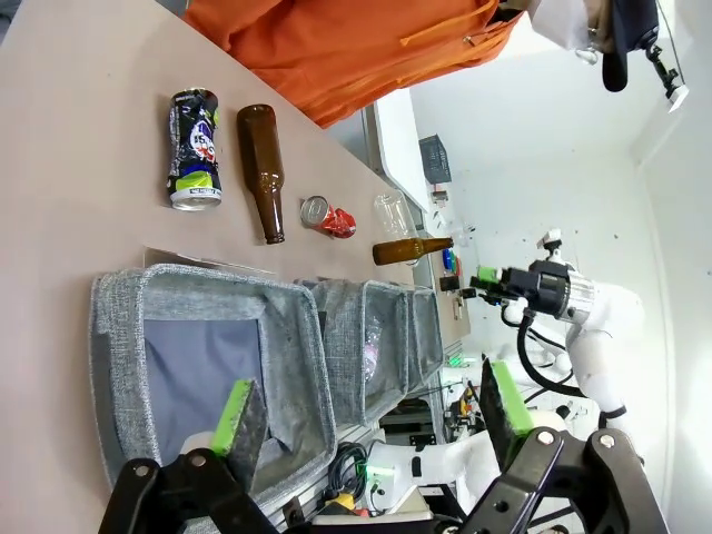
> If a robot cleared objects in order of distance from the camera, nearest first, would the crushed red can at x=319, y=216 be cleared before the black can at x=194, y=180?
No
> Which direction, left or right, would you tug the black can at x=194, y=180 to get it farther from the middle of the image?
Left
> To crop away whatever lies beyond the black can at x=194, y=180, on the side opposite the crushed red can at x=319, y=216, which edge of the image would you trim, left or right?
Left
